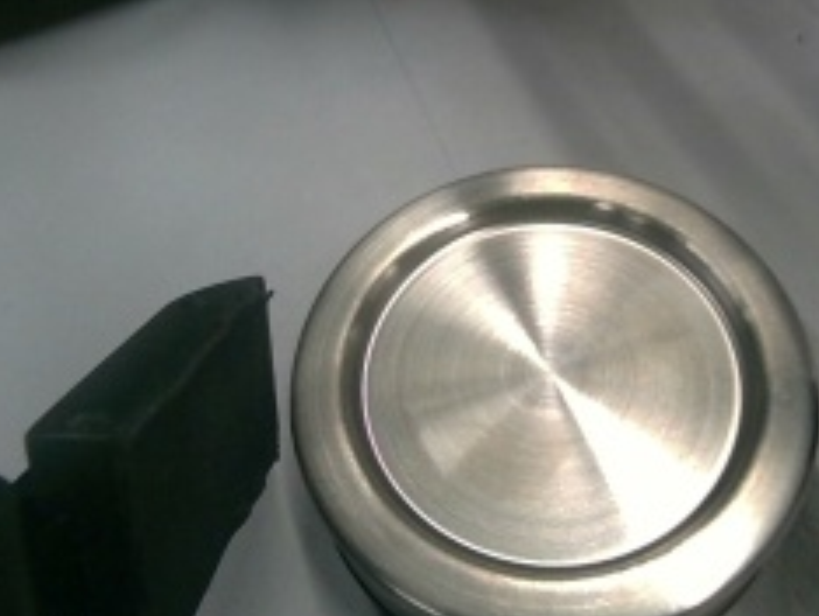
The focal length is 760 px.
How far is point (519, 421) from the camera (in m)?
0.102
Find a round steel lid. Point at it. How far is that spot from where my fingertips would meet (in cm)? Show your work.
Where the fingertips would meet: pixel (555, 320), depth ≈ 11.2 cm
Round steel lid: pixel (554, 393), depth ≈ 10.3 cm
Forward = object depth − fingertip depth = 10.3 − 11.2 = -0.9 cm
Right of the fingertips ≈ -0.1 cm
Down from the fingertips ≈ 0.9 cm
Distance = √(forward² + right² + down²) = √((-0.9)² + (-0.1)² + 0.9²) = 1.3 cm
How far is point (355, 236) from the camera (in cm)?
14.3
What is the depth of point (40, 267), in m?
0.142
